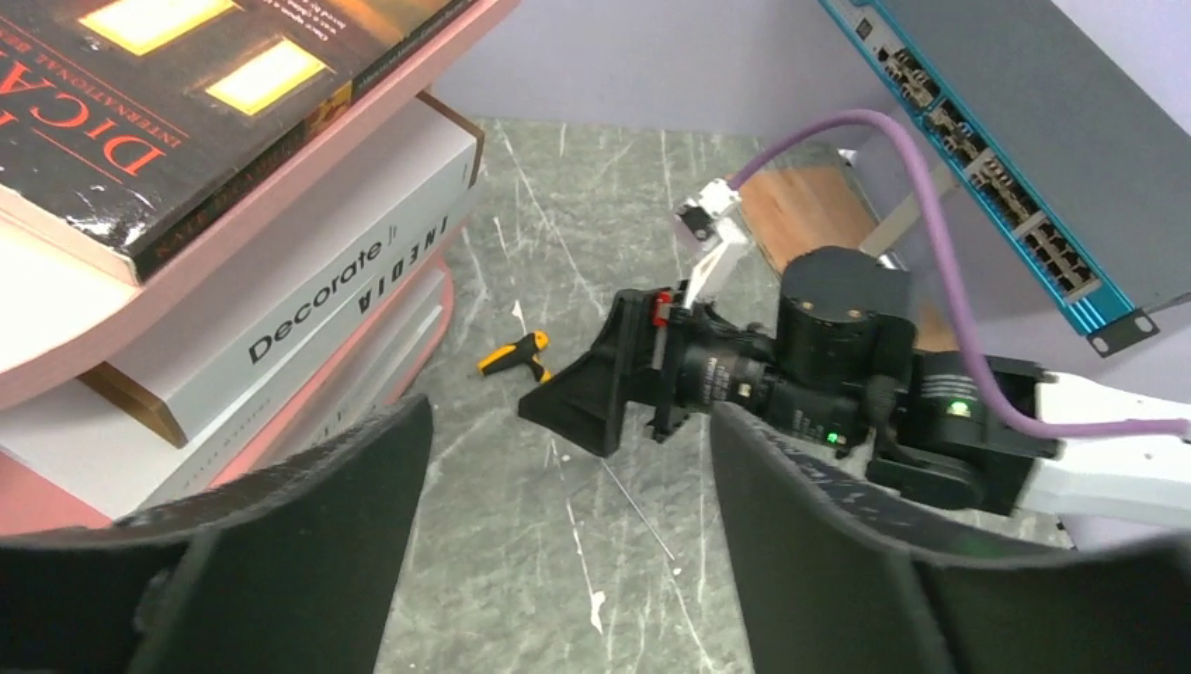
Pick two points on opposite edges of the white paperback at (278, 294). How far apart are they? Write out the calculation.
Real size: about 22.0 cm
Endpoints: (132, 416), (477, 129)
Size in the image = sqrt((477 - 132)^2 + (416 - 129)^2) = 449 px
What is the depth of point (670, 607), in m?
0.528
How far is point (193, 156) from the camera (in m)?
0.168
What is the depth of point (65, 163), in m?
0.152
